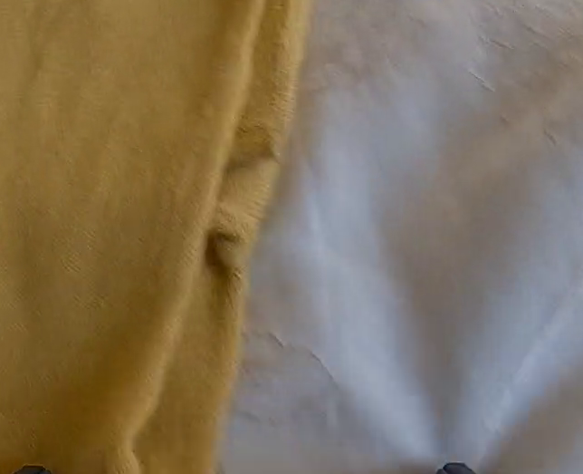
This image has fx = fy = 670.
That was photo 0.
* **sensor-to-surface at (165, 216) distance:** 6.4 inches
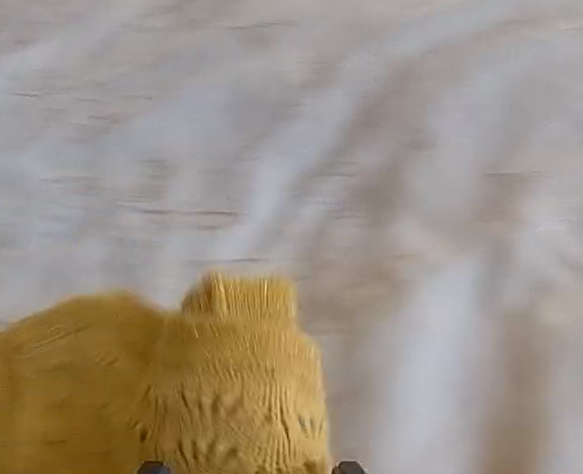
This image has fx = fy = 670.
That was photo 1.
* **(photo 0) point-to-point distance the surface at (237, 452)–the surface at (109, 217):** 2.6 inches
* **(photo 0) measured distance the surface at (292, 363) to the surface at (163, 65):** 3.8 inches
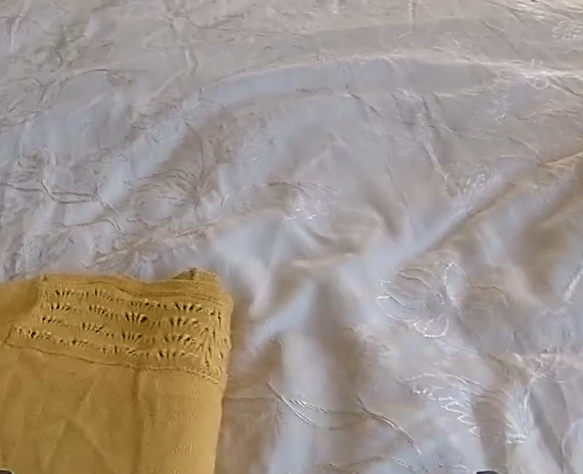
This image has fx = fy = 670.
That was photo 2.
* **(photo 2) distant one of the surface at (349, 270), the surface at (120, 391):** the surface at (349, 270)
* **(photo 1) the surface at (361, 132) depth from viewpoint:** 13.9 inches
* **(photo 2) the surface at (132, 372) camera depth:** 13.7 inches
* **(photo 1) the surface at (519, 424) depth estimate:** 8.9 inches
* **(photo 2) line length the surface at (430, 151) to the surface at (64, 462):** 13.5 inches
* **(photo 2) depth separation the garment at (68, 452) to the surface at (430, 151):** 7.5 inches
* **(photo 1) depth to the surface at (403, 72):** 14.6 inches
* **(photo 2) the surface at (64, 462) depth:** 12.1 inches
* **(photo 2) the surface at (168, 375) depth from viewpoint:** 13.5 inches
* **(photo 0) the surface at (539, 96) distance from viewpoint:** 6.8 inches
